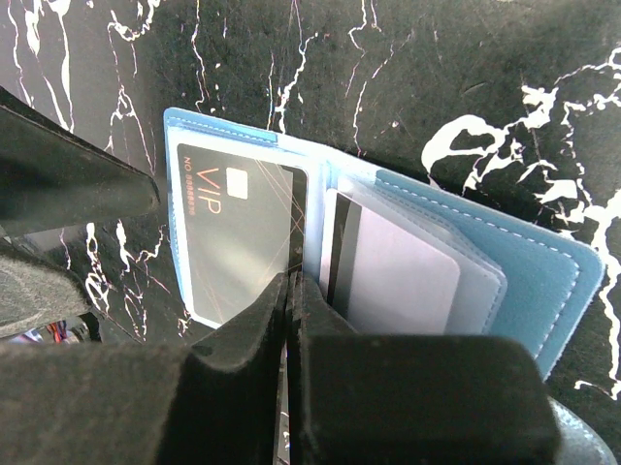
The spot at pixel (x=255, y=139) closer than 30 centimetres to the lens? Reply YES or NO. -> YES
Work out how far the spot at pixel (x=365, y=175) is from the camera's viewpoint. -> approximately 11.5 centimetres
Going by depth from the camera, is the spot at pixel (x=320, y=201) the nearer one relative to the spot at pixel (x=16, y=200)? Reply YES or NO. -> YES
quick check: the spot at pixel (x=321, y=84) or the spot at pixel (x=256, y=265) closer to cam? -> the spot at pixel (x=321, y=84)
